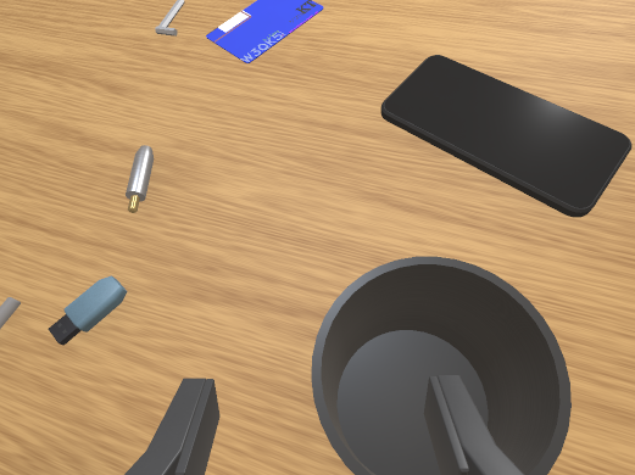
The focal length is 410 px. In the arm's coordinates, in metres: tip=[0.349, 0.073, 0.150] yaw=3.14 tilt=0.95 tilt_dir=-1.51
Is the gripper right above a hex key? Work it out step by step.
Hex key: at (170, 18)
Going straight down, the gripper lands at: (337, 419)
Offset right in the picture ≈ -0.132 m
Offset up in the picture ≈ 0.314 m
Picture right, in the arm's axes = (cos(yaw), sin(yaw)) = (cos(3.14), sin(3.14)) = (-1.000, 0.002)
Picture up, in the arm's axes = (-sin(yaw), cos(yaw)) = (-0.002, -1.000)
Move = offset right × picture right + offset up × picture up = -0.132 × (-1.000, 0.002) + 0.314 × (-0.002, -1.000) = (0.131, -0.314) m
Target = tip + move = (0.349, 0.073) + (0.131, -0.314) = (0.480, -0.241) m
Length of the move = √(0.131² + (-0.314)²) = 0.340 m
Lined up (within 0.02 m)? 0.340 ≥ 0.02, so no
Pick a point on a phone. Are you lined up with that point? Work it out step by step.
Phone: at (508, 134)
Going straight down, the gripper lands at: (337, 419)
Offset right in the picture ≈ 0.110 m
Offset up in the picture ≈ 0.159 m
Picture right, in the arm's axes = (cos(yaw), sin(yaw)) = (cos(3.14), sin(3.14)) = (-1.000, 0.002)
Picture up, in the arm's axes = (-sin(yaw), cos(yaw)) = (-0.002, -1.000)
Move = offset right × picture right + offset up × picture up = 0.110 × (-1.000, 0.002) + 0.159 × (-0.002, -1.000) = (-0.110, -0.159) m
Target = tip + move = (0.349, 0.073) + (-0.110, -0.159) = (0.239, -0.086) m
Length of the move = √((-0.110)² + (-0.159)²) = 0.193 m
Lined up (within 0.02 m)? 0.193 ≥ 0.02, so no
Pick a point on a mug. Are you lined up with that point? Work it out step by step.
Mug: at (422, 340)
Going straight down, the gripper lands at: (337, 419)
Offset right in the picture ≈ 0.043 m
Offset up in the picture ≈ 0.035 m
Picture right, in the arm's axes = (cos(yaw), sin(yaw)) = (cos(3.14), sin(3.14)) = (-1.000, 0.002)
Picture up, in the arm's axes = (-sin(yaw), cos(yaw)) = (-0.002, -1.000)
Move = offset right × picture right + offset up × picture up = 0.043 × (-1.000, 0.002) + 0.035 × (-0.002, -1.000) = (-0.043, -0.035) m
Target = tip + move = (0.349, 0.073) + (-0.043, -0.035) = (0.306, 0.038) m
Length of the move = √((-0.043)² + (-0.035)²) = 0.055 m
Lined up (within 0.02 m)? 0.055 ≥ 0.02, so no
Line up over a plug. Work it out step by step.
Plug: at (88, 309)
Going straight down, the gripper lands at: (337, 419)
Offset right in the picture ≈ -0.131 m
Offset up in the picture ≈ 0.056 m
Picture right, in the arm's axes = (cos(yaw), sin(yaw)) = (cos(3.14), sin(3.14)) = (-1.000, 0.002)
Picture up, in the arm's axes = (-sin(yaw), cos(yaw)) = (-0.002, -1.000)
Move = offset right × picture right + offset up × picture up = -0.131 × (-1.000, 0.002) + 0.056 × (-0.002, -1.000) = (0.131, -0.056) m
Target = tip + move = (0.349, 0.073) + (0.131, -0.056) = (0.480, 0.017) m
Length of the move = √(0.131² + (-0.056)²) = 0.142 m
Lined up to begin with (within 0.02 m)? 0.142 ≥ 0.02, so no
